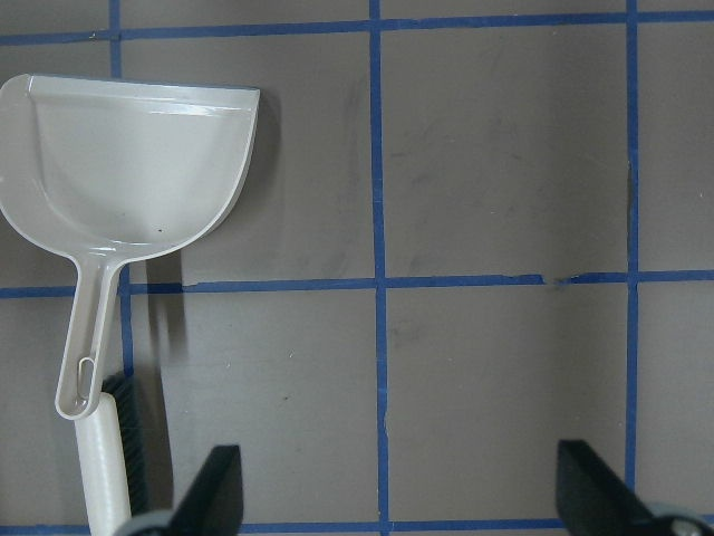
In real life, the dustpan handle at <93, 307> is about 13.2 cm long.
